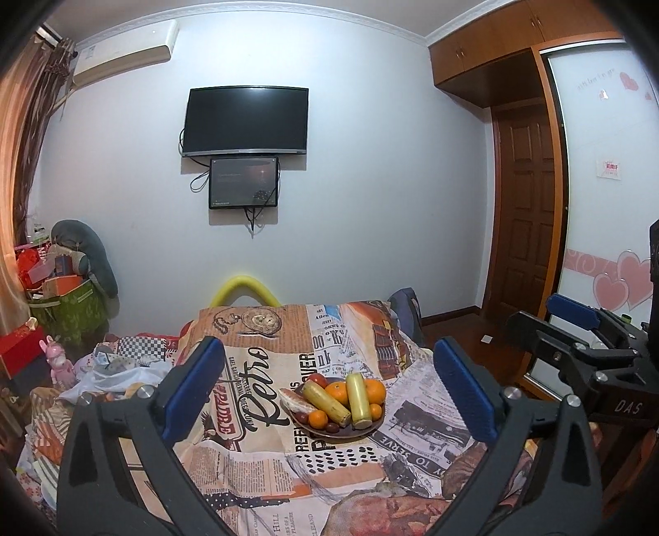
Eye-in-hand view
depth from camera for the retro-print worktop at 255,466 Approximately 30 centimetres.
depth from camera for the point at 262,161 Approximately 129 centimetres.
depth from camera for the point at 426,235 Approximately 182 centimetres.
